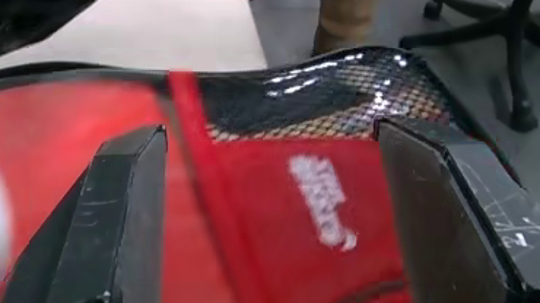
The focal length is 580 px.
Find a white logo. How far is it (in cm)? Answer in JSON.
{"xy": [314, 174], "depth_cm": 20.5}
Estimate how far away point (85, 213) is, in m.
0.070
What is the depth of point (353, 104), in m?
0.233
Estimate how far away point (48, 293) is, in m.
0.061
